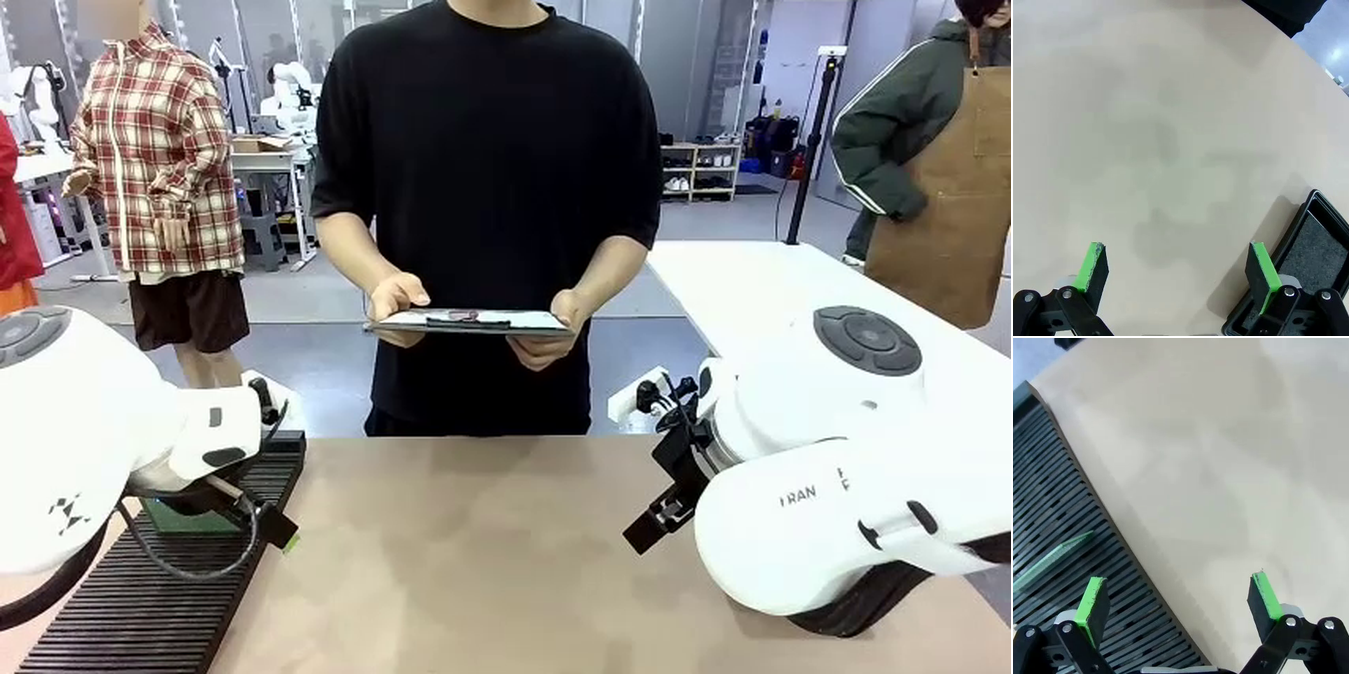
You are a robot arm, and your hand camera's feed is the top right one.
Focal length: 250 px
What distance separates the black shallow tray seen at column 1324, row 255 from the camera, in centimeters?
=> The black shallow tray seen at column 1324, row 255 is at a depth of 27.1 cm.
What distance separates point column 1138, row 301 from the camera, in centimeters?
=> Point column 1138, row 301 is at a depth of 22.7 cm.
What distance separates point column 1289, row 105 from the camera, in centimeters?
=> Point column 1289, row 105 is at a depth of 30.6 cm.
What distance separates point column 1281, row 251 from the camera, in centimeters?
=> Point column 1281, row 251 is at a depth of 23.7 cm.
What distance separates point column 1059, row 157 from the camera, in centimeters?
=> Point column 1059, row 157 is at a depth of 23.5 cm.
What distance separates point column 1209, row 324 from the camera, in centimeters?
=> Point column 1209, row 324 is at a depth of 23.7 cm.
